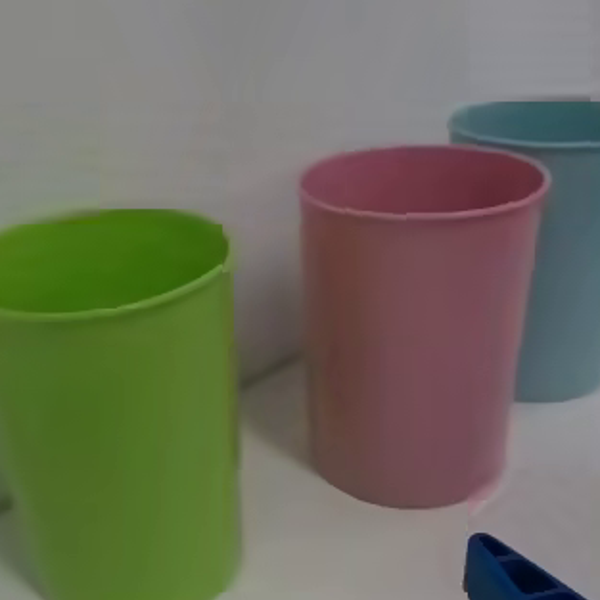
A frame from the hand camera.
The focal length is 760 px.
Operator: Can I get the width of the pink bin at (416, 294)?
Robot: The physical width of the pink bin at (416, 294) comes out to 14.2 cm.
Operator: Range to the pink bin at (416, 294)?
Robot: The range from the camera to the pink bin at (416, 294) is 46.2 cm.
